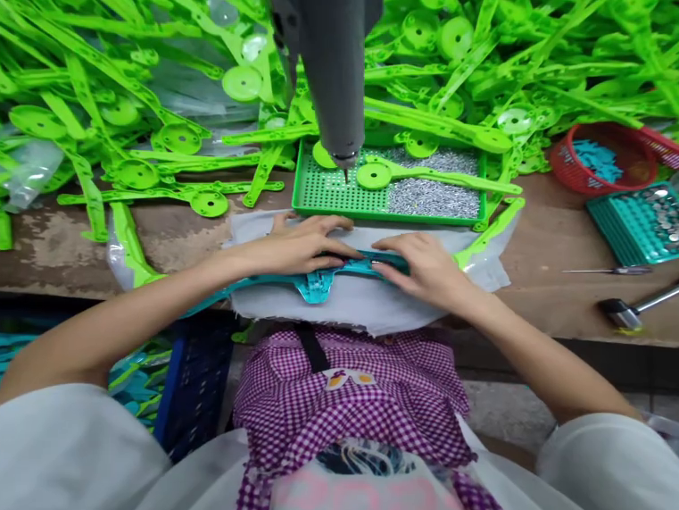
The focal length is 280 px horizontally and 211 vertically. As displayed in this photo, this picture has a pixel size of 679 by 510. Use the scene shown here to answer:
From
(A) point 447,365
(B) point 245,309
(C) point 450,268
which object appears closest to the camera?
(C) point 450,268

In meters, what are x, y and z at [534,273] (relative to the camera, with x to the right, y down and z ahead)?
(0.267, 0.034, 0.387)

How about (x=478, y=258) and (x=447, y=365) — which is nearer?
(x=478, y=258)

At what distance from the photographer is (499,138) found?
1.154 feet

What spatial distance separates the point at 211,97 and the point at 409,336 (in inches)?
20.39

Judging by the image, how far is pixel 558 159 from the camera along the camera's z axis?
412 mm

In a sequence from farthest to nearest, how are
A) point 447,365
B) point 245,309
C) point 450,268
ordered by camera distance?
point 447,365 → point 245,309 → point 450,268

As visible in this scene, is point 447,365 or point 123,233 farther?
point 447,365

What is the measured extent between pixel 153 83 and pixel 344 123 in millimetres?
325

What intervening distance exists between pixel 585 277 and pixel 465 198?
0.22m

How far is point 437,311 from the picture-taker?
14.11 inches

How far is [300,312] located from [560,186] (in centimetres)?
44.1

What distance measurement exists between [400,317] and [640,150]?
1.524ft

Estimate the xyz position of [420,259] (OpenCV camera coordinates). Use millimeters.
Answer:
(83, 6, 292)

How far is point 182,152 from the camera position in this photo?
1.277 ft

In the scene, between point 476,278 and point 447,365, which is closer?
point 476,278

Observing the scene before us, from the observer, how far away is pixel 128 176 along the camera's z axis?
0.36m

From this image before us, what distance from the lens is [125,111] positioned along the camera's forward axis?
0.35m

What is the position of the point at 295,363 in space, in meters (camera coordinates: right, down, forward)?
(-0.061, 0.198, 0.381)

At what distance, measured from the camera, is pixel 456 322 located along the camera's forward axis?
0.36 meters

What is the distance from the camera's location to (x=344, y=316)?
35.9 cm

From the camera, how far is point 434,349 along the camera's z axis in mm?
448

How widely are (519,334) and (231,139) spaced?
0.43 metres
